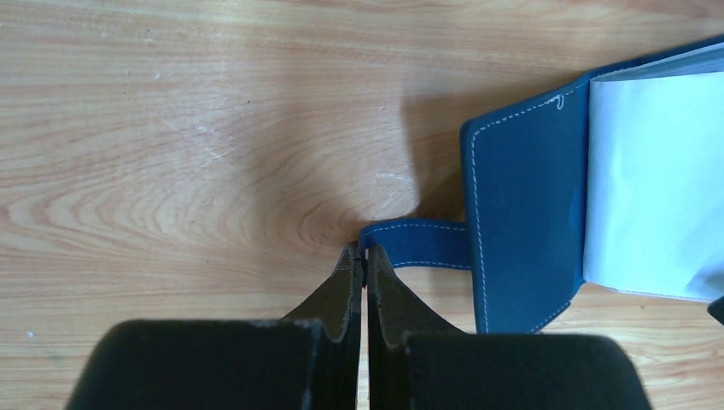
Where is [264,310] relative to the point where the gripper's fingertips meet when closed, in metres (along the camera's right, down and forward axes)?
(-0.043, 0.026, 0.007)

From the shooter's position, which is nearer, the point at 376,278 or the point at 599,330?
the point at 376,278

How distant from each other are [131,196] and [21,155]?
33 mm

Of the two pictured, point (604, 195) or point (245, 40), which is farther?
point (604, 195)

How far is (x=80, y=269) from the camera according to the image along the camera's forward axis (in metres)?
0.134

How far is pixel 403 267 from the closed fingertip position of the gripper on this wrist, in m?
0.024

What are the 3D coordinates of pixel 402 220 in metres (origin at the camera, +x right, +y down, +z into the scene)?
(0.014, 0.005, 0.154)

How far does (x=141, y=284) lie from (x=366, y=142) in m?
0.102

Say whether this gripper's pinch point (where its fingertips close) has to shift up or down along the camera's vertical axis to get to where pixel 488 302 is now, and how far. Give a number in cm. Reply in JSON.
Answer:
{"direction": "down", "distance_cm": 1.8}

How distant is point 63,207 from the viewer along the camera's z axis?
0.125m

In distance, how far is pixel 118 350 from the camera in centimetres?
3.1

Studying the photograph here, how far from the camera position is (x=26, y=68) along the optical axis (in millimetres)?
110

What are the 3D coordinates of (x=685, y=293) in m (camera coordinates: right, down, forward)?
(0.137, 0.037, 0.157)

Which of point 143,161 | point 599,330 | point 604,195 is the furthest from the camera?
point 599,330

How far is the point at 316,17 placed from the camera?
0.122m

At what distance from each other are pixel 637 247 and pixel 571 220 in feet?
0.097

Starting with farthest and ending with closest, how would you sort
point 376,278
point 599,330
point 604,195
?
point 599,330
point 604,195
point 376,278

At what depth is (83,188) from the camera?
12.5cm

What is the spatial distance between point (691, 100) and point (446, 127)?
0.281 feet

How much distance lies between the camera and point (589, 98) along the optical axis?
0.484ft

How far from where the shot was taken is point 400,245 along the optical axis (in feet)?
0.512

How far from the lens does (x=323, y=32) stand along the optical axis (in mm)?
124

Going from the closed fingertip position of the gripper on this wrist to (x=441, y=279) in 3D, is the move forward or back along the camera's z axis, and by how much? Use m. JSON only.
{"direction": "forward", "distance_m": 0.021}

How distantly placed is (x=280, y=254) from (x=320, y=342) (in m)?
0.118

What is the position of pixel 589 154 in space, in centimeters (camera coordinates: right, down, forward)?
(9.3, -2.3, 15.5)

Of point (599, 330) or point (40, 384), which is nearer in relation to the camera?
point (40, 384)
